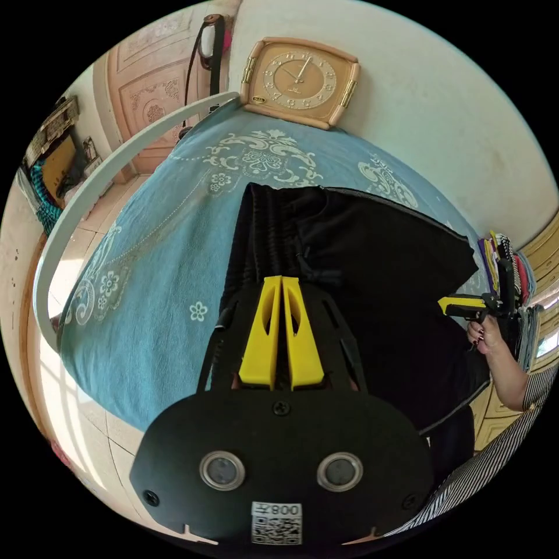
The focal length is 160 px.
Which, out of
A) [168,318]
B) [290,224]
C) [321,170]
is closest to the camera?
[168,318]

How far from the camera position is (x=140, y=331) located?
168 millimetres

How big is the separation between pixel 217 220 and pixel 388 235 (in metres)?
0.353

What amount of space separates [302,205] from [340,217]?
0.246 ft

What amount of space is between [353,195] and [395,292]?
0.228m

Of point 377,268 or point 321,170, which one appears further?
point 321,170

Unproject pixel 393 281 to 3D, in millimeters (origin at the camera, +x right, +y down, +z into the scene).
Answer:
(215, -7, 272)

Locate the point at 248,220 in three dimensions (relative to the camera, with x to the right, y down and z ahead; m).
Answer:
(-0.055, -0.103, 0.248)

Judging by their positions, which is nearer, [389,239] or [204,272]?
[204,272]

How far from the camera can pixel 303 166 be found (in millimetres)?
357

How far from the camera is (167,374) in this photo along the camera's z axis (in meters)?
0.159

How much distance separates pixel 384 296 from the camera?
253 mm

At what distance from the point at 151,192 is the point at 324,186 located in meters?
0.390

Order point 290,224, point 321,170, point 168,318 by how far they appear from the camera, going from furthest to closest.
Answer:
point 321,170 → point 290,224 → point 168,318

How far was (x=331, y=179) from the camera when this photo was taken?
0.361 m

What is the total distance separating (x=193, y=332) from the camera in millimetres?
188

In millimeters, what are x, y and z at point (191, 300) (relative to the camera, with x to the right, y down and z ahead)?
(-123, 21, 201)

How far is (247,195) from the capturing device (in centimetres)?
26.5

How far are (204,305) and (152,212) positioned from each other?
0.216m

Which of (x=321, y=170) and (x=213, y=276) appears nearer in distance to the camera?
(x=213, y=276)

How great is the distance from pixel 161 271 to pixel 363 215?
38.9cm

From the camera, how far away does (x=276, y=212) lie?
0.268m

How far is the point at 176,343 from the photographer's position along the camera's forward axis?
17.7 cm
